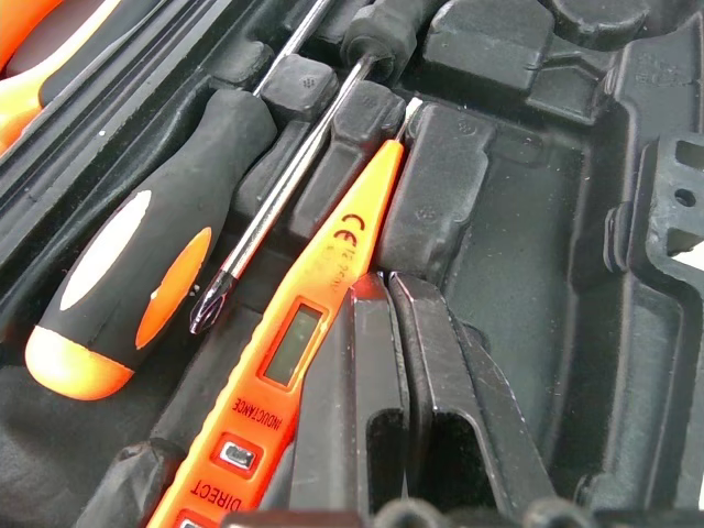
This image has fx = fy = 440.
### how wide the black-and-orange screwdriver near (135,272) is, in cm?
That'd be about 2.1 centimeters.

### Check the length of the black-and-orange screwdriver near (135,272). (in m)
Around 0.092 meters, longest side.

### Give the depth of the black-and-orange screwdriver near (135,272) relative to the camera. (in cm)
It's about 8.8 centimeters away.

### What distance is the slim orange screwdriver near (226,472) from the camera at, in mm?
Close to 78 millimeters.

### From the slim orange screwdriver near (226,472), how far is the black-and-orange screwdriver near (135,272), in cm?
Around 4.3 centimeters.

